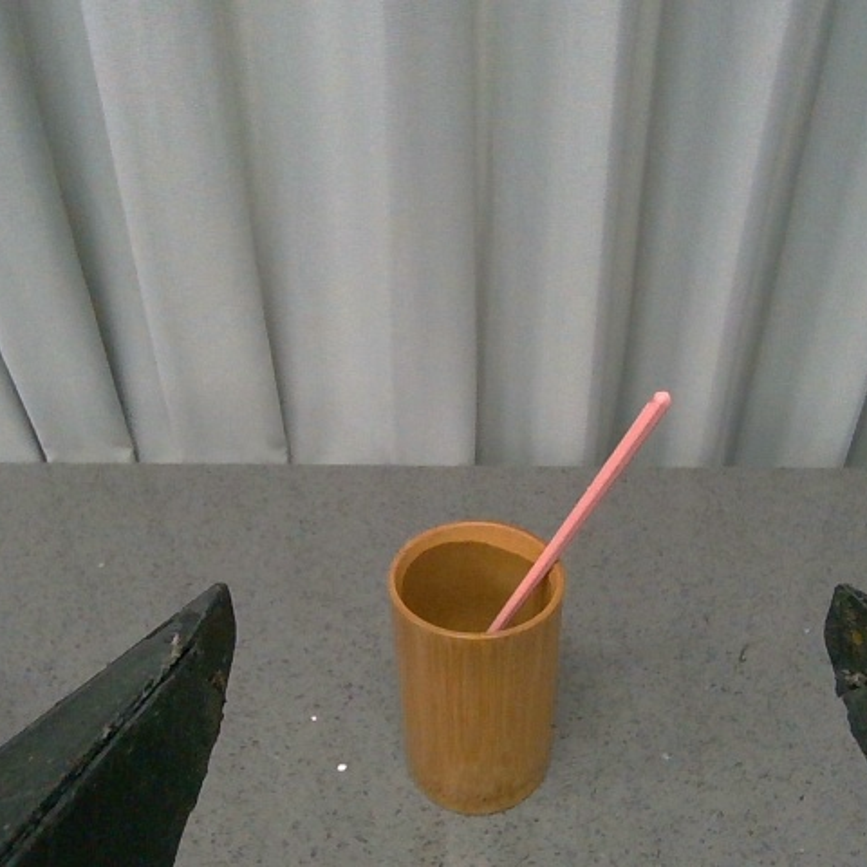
**Question:** From the tips of the fingers, how far forward along the approach axis is the holder seen at column 479, row 667 in inches? Round it.
**Answer:** 6

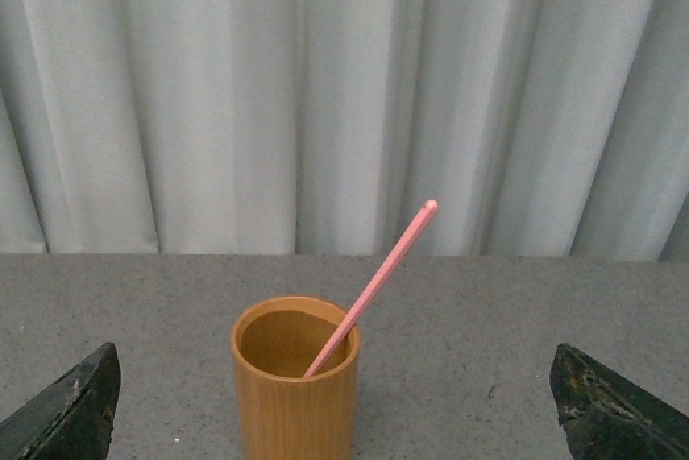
**Question:** From the tips of the fingers, how far forward along the approach axis is the holder seen at column 295, row 418 in inches? Round it.
**Answer:** 6

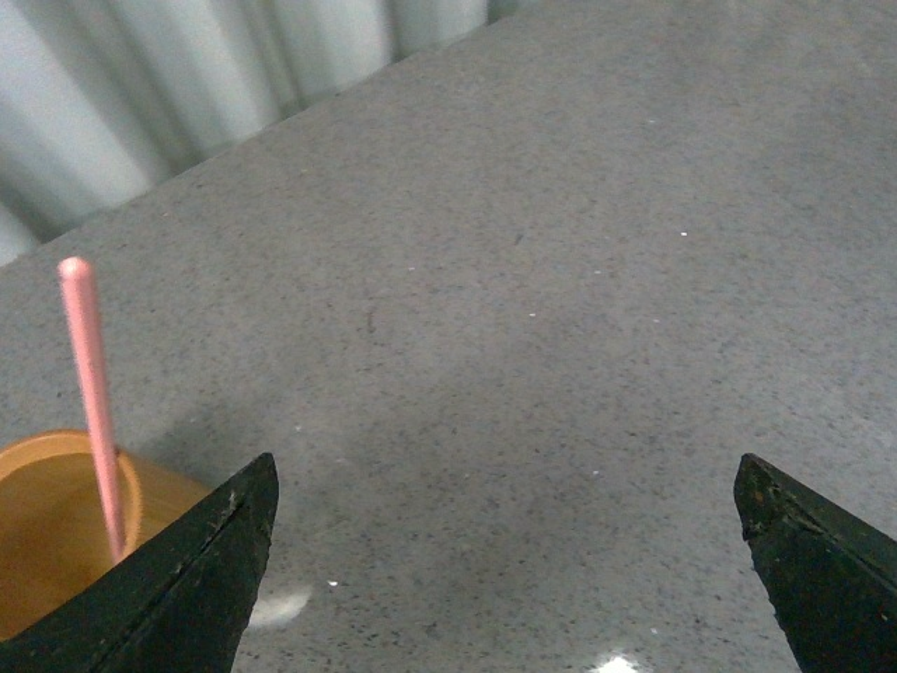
**Question:** From the tips of the fingers, how far forward along the approach axis is the holder seen at column 49, row 526 in inches? Round it.
**Answer:** 4

